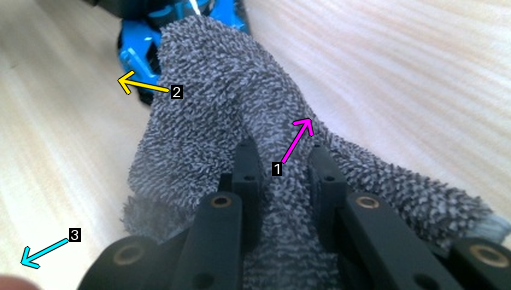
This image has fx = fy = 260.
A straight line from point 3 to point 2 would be 10 centimeters long.
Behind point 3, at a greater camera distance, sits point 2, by 3 centimeters.
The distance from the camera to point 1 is 9 centimeters.
